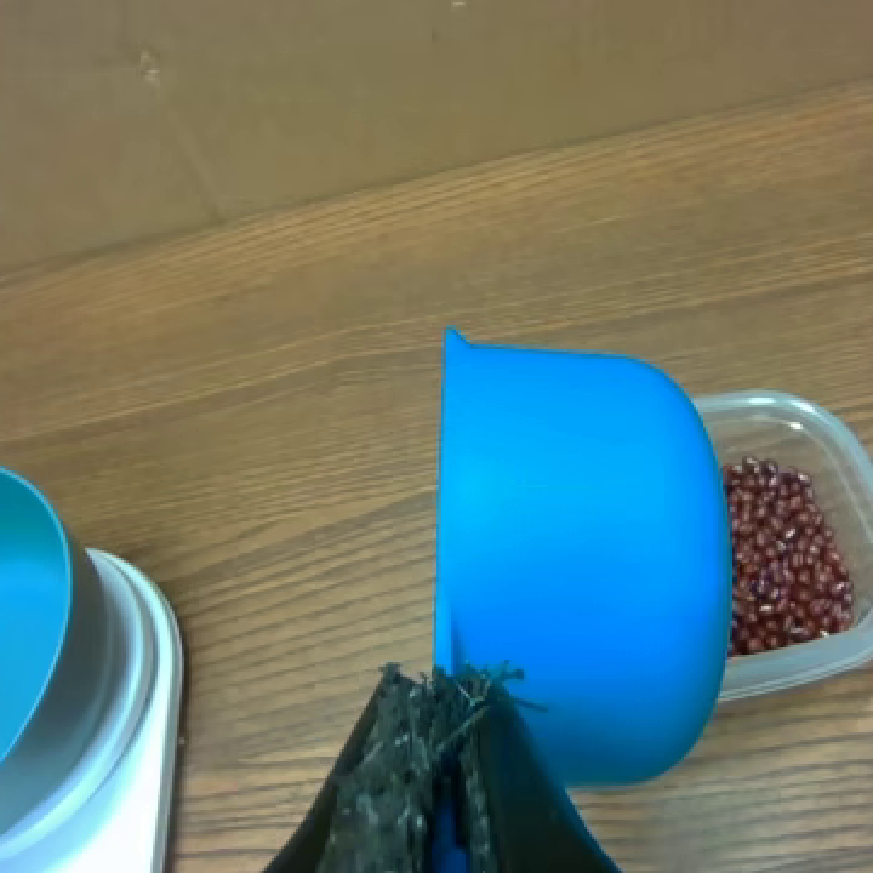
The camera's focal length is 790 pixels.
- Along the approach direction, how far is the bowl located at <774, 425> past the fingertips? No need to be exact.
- 228 millimetres.
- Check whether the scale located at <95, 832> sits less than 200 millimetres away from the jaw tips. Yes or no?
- No.
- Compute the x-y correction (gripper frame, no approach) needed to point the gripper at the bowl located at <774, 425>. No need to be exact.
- 128 millimetres right, 62 millimetres down.
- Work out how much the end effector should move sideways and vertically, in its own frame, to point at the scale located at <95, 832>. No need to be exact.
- 152 millimetres left, 212 millimetres down.
